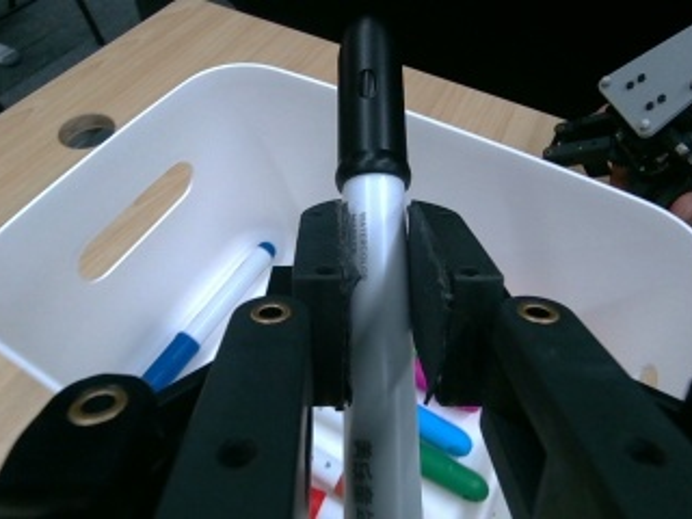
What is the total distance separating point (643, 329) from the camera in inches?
8.45

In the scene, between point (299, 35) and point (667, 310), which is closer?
point (667, 310)

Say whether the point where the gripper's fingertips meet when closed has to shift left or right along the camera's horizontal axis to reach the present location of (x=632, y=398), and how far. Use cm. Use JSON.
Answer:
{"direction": "right", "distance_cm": 3.0}

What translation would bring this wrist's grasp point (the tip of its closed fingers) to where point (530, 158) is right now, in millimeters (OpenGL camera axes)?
(79, 41, -104)

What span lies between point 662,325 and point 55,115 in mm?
502

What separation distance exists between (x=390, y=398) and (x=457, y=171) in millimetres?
169

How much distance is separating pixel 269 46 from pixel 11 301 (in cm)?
42.1

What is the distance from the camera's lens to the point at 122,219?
14.51 inches

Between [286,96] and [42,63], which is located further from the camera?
[42,63]

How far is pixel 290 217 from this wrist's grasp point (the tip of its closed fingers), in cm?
22.3

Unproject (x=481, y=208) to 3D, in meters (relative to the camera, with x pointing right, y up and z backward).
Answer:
(0.071, 0.027, -0.245)

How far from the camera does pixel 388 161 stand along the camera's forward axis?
0.105 meters

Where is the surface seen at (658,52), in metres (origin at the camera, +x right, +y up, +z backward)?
(0.190, 0.126, -0.282)

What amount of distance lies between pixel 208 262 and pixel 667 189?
306 mm

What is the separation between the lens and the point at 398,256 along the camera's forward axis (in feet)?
0.333

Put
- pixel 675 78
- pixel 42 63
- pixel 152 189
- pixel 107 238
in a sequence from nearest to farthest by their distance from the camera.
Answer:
1. pixel 675 78
2. pixel 107 238
3. pixel 152 189
4. pixel 42 63

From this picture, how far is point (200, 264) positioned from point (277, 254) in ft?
0.200

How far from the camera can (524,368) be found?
66 mm

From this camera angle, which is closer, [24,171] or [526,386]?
[526,386]

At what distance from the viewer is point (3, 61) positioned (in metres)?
1.535

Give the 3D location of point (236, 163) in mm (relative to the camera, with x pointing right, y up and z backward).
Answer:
(-66, 58, -284)

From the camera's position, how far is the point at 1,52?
5.051 feet

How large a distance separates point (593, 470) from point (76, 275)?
0.735 feet

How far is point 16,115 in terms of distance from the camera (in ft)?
1.429

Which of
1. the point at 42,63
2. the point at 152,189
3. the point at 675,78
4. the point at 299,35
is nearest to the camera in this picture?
the point at 675,78

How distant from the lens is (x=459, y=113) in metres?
0.458

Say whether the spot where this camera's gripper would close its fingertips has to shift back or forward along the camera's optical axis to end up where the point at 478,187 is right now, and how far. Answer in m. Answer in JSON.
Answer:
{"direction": "forward", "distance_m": 0.128}
